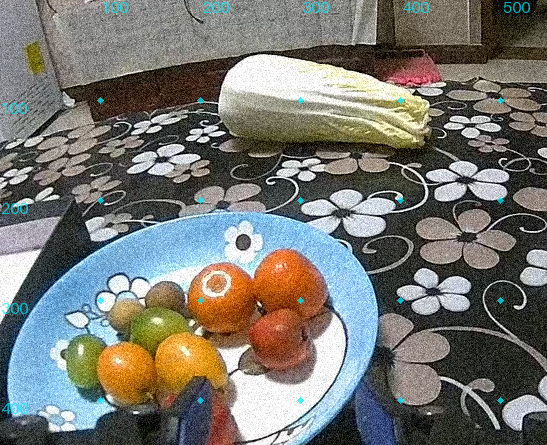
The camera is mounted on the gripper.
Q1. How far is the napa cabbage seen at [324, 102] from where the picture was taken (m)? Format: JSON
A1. {"estimate_m": 0.461}

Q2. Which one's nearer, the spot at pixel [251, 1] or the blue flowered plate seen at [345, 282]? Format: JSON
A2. {"estimate": "blue flowered plate seen at [345, 282]"}

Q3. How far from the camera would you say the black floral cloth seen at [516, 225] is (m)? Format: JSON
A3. {"estimate_m": 0.349}

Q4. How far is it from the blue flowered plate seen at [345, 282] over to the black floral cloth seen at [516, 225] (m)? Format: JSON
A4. {"estimate_m": 0.158}

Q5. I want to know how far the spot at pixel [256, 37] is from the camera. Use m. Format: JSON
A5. {"estimate_m": 1.790}

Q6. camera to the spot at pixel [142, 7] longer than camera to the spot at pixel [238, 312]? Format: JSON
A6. {"estimate": true}

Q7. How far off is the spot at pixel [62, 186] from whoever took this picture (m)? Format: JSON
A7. {"estimate_m": 0.516}

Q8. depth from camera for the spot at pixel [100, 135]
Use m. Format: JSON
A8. {"estimate_m": 0.625}

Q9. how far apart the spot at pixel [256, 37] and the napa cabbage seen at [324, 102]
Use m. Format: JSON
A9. {"estimate_m": 1.450}

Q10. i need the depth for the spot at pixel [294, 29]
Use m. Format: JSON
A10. {"estimate_m": 1.760}

